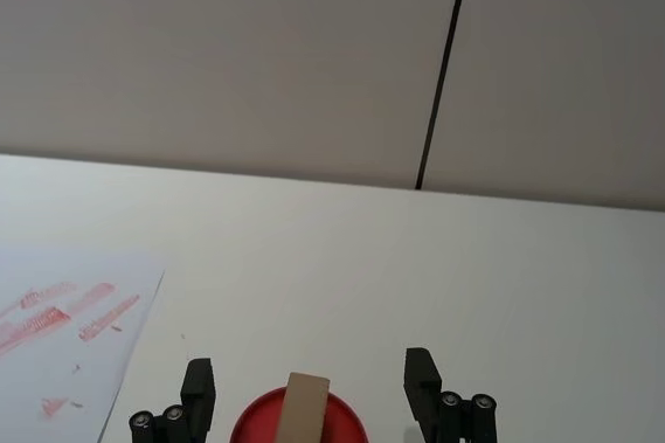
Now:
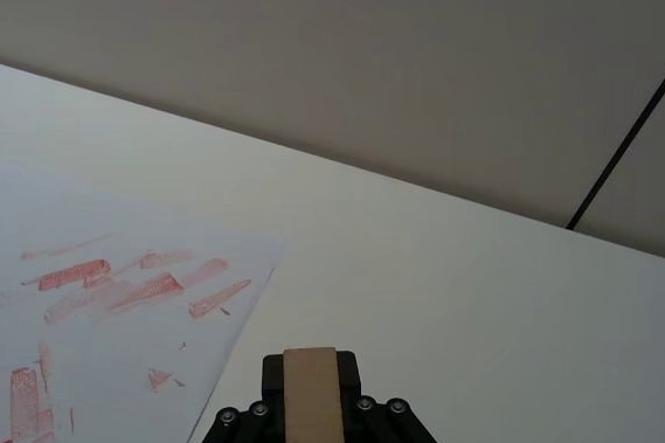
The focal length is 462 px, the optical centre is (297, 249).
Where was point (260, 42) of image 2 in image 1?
[110, 78]
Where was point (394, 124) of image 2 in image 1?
[250, 133]
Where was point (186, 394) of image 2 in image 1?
[86, 413]
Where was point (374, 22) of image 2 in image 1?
[209, 44]
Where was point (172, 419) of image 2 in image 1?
[73, 440]
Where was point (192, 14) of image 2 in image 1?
[38, 61]
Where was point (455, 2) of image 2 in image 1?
[272, 16]
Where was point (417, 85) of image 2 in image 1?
[261, 94]
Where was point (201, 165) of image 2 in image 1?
[74, 203]
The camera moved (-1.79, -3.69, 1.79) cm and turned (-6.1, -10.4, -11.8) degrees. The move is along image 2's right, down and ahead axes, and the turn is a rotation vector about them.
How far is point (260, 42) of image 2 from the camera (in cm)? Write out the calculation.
Same point in image 1: (110, 78)
Lens distortion: small
With the camera's turn undone = (110, 78) rotated by (6.1, 10.4, 11.8) degrees = (238, 3)
Parallax in y = 3 - 42 = -39 px
Pixels from centre = 3 - 249 = -246 px
Depth = (focal length · move down - pixels from centre · move ahead) / parallax = (462 · (-3.69) - (-246) · 1.79) / (-39) = (-1704.78 - (-440.34)) / (-39) = -1264.44 / (-39) = 32.4 cm
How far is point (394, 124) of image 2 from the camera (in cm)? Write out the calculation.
Same point in image 1: (250, 133)
Lens distortion: small
With the camera's turn undone = (250, 133) rotated by (6.1, 10.4, 11.8) degrees = (364, 80)
Parallax in y = 80 - 124 = -44 px
Pixels from centre = 80 - 249 = -169 px
Depth = (focal length · move down - pixels from centre · move ahead) / parallax = (462 · (-3.69) - (-169) · 1.79) / (-44) = (-1704.78 - (-302.51)) / (-44) = -1402.27 / (-44) = 31.9 cm
